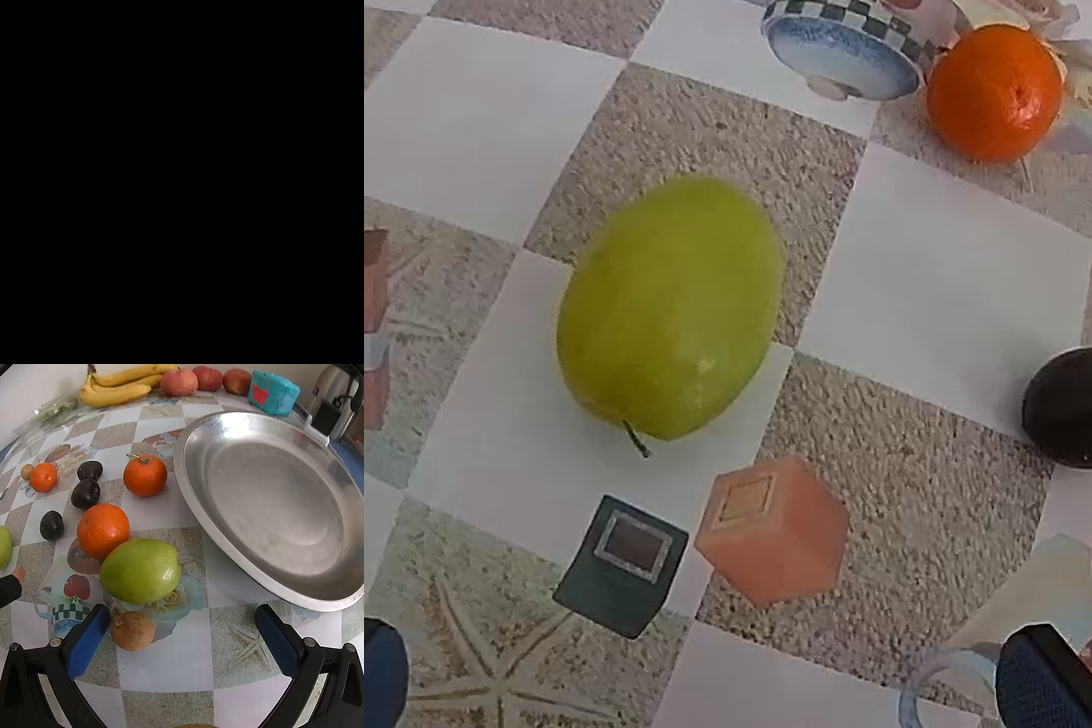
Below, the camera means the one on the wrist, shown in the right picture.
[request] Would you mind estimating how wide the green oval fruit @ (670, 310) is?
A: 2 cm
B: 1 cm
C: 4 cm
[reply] C
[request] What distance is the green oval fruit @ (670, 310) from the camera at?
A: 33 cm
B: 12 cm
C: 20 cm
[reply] B
